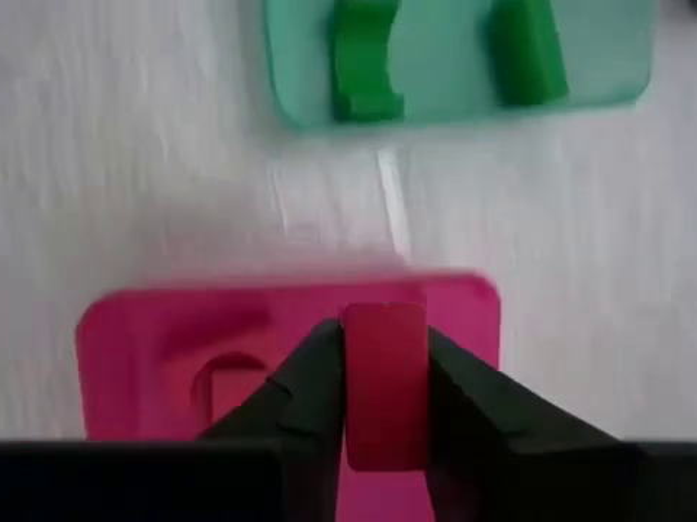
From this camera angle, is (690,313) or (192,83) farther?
(690,313)

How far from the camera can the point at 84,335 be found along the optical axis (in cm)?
19.4

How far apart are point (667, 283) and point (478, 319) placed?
19.3 centimetres

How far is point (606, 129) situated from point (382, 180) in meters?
0.157

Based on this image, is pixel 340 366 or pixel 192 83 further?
pixel 192 83

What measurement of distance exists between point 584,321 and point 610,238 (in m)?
0.059

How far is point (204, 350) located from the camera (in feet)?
0.804

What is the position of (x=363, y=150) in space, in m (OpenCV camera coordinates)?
(0.009, -0.064, 0.274)

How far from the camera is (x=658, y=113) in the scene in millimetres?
320

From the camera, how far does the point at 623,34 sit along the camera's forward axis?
1.002 ft

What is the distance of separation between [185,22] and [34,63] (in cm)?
7.8

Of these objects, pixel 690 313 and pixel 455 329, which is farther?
pixel 690 313

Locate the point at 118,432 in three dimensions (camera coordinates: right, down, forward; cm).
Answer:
(-12.1, 9.0, 24.1)

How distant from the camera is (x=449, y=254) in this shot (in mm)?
293

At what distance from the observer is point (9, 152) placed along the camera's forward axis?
9.18 inches

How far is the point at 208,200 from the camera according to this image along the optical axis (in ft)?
0.847

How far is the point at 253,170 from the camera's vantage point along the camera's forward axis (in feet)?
0.856

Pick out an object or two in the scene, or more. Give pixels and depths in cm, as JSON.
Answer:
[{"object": "red block", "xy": [385, 383], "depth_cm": 8.4}]
